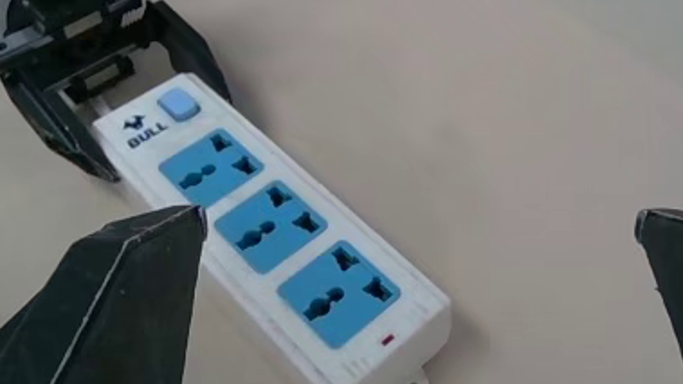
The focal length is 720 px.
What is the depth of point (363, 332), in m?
0.245
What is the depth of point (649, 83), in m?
0.366
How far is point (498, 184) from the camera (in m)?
0.325
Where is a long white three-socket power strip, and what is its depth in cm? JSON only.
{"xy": [348, 318], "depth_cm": 24.7}
